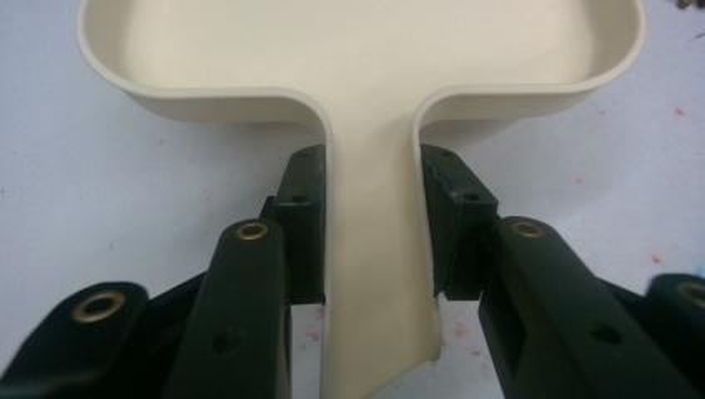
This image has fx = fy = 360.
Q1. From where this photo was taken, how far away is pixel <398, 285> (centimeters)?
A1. 9.6cm from the camera.

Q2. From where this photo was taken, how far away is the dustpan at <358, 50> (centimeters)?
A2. 12.2cm from the camera.

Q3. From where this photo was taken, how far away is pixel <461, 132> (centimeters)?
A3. 16.6cm from the camera.

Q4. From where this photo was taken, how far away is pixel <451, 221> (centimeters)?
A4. 7.8cm from the camera.

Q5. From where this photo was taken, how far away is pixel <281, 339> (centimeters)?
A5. 5.2cm from the camera.

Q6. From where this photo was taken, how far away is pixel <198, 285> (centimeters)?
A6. 7.0cm from the camera.

